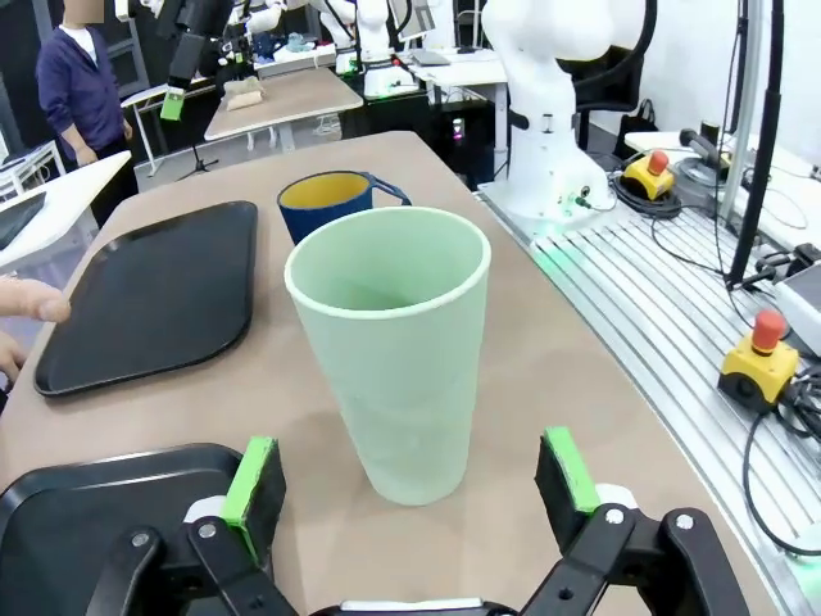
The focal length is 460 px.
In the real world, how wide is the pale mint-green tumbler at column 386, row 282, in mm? 73 millimetres
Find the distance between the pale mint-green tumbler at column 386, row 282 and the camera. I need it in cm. 24.3 centimetres
